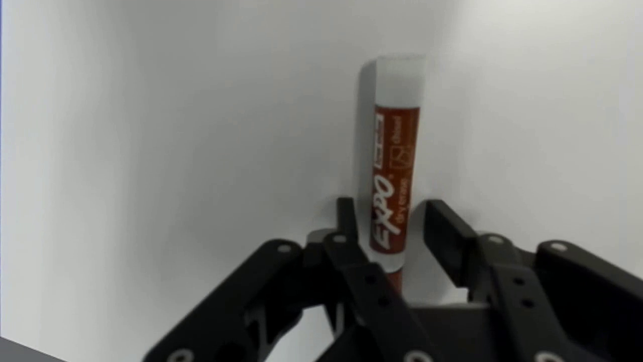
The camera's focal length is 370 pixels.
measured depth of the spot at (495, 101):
14.4cm.
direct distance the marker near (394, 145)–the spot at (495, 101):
4.4cm.
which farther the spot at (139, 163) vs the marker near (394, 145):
The spot at (139, 163).
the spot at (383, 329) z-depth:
7.7cm.
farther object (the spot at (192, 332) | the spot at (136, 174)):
The spot at (136, 174).
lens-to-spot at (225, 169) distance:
17.1cm.
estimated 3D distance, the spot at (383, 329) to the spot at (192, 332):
4.3cm.
